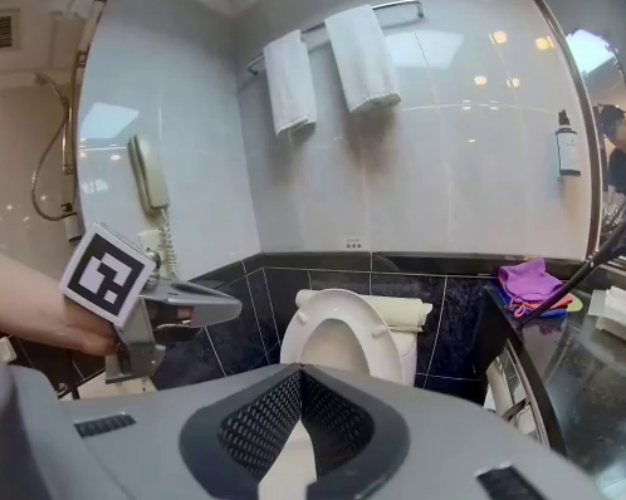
Work out which of the surface at (x=231, y=130) and the surface at (x=179, y=130) is closer to the camera.
It's the surface at (x=179, y=130).
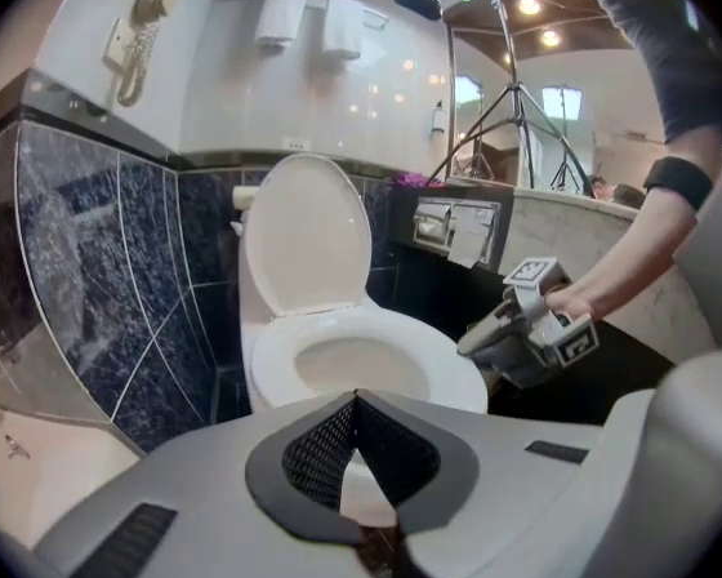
Work out which of the surface at (x=227, y=319) and the surface at (x=351, y=345) is closer to the camera.
It's the surface at (x=351, y=345).
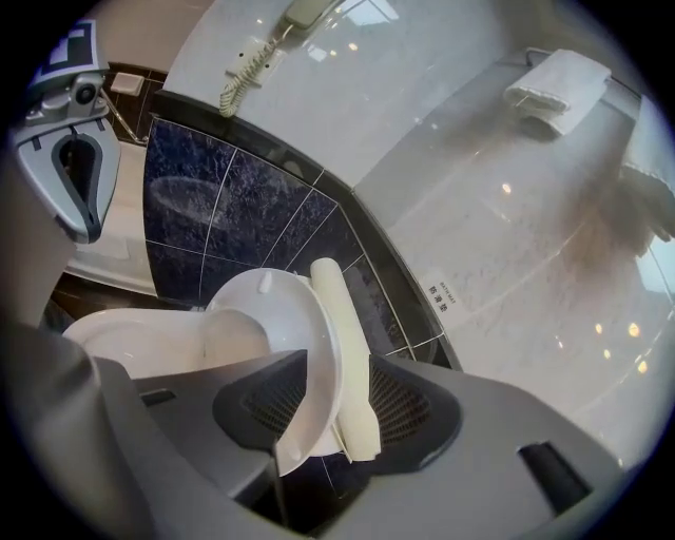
Work out which of the surface at (x=355, y=152) and the surface at (x=336, y=312) is closer to the camera.
It's the surface at (x=336, y=312).
